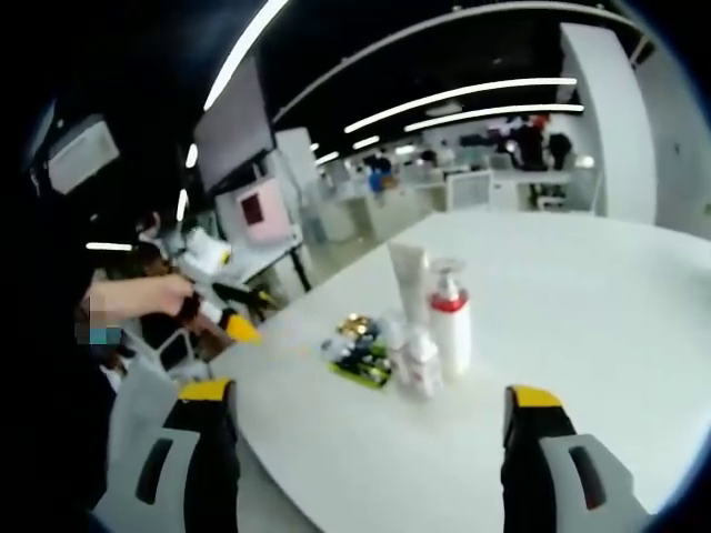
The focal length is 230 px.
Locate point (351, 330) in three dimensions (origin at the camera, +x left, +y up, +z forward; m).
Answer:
(0.036, -0.104, 0.465)

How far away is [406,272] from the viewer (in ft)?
0.92

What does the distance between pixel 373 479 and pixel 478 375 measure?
194 millimetres

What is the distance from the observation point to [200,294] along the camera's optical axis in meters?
0.28

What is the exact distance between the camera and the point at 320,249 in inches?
152.91

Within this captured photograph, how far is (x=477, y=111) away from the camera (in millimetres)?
3320

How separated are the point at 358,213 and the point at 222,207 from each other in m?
2.36

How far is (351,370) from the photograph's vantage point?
361 millimetres

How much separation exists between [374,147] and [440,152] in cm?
139.1

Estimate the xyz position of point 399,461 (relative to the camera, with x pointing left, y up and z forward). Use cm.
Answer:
(-3.3, -20.7, 20.7)

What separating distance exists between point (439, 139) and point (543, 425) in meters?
4.92

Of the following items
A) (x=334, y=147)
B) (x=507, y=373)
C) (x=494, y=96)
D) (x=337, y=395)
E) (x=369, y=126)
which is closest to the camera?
(x=507, y=373)

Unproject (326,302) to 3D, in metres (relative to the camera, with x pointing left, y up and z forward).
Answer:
(0.114, -0.063, 0.609)

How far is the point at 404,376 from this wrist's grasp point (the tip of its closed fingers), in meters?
0.17

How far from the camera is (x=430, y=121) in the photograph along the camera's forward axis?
3797mm

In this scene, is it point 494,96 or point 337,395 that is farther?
point 494,96

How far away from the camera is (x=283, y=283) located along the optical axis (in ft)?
6.56

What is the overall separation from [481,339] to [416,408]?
0.516ft

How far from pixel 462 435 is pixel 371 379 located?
0.16 metres

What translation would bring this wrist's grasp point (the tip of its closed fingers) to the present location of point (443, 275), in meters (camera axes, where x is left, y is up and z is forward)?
(-0.068, 0.058, 0.117)

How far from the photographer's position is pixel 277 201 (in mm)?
705

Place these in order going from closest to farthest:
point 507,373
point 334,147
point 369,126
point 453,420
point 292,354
point 453,420 < point 507,373 < point 292,354 < point 369,126 < point 334,147

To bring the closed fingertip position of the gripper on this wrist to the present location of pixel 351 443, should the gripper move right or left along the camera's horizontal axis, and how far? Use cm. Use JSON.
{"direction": "left", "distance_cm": 3.4}

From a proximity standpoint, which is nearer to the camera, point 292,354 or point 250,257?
point 292,354

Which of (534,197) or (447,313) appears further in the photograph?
(534,197)

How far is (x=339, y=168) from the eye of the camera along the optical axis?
4471 mm

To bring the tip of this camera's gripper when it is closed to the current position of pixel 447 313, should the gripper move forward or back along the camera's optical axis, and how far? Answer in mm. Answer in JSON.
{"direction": "forward", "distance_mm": 119}
